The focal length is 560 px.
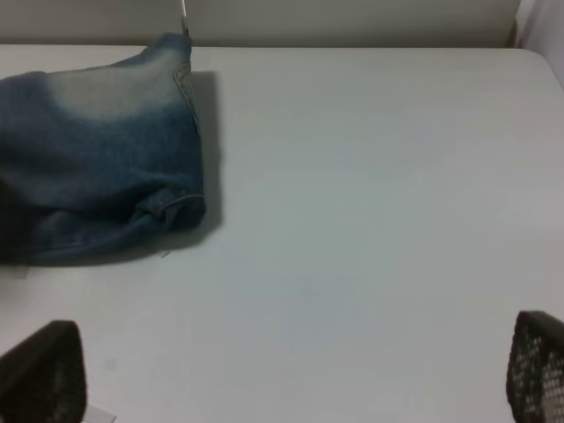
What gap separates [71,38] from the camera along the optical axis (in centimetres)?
68.2

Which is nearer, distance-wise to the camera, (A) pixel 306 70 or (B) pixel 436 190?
(B) pixel 436 190

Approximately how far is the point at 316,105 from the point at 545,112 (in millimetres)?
241

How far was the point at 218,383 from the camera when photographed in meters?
0.397

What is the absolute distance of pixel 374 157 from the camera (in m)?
0.553

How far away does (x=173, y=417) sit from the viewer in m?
0.381

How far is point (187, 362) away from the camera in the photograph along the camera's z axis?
1.335ft

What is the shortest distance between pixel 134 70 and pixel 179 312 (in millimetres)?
262

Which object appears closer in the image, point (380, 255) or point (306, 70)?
point (380, 255)

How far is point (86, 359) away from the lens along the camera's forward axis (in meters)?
0.407

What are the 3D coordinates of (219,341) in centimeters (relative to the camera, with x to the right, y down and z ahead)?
(-4.7, 9.7, 41.8)

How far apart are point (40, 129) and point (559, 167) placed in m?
0.487

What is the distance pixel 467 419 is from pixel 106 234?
1.023ft

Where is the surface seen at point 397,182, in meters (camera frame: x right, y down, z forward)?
(0.109, -0.027, 0.530)

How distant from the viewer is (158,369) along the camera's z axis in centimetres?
40.3

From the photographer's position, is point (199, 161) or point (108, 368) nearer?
point (108, 368)

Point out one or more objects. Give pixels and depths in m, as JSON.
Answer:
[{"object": "shorts", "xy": [86, 167], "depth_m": 0.488}]

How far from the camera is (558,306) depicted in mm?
442
